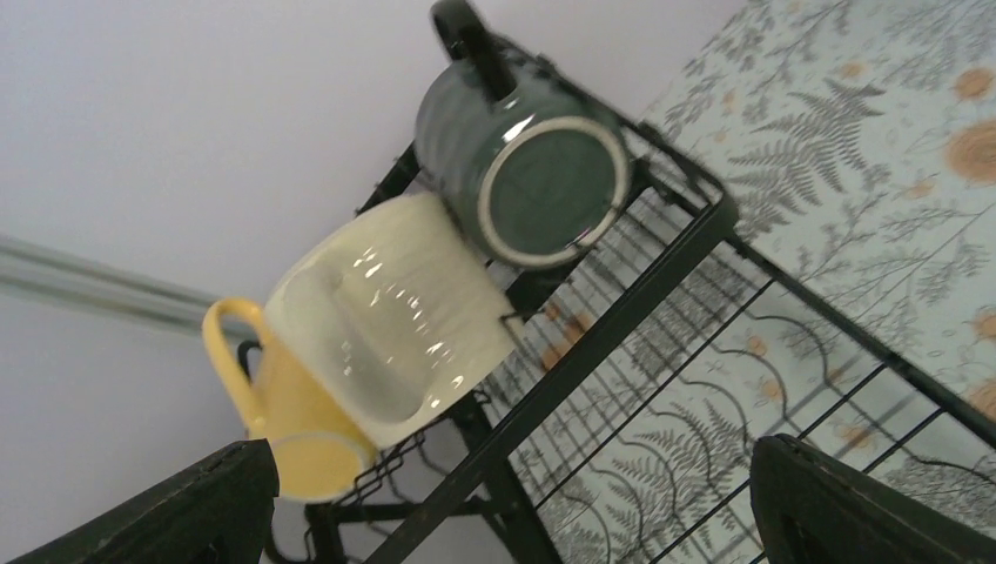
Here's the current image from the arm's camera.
**Question:** Does pushing the gripper 3 inches ahead make its fingertips overshoot the rack at (x=645, y=304)? True or false?
**Answer:** false

**Question:** where is the green mug at (x=520, y=147) relative to the rack at (x=645, y=304) in camera left/right, up/down, forward/back terms?
**Answer:** 1.9 inches left; 2.5 inches up; 0.5 inches forward

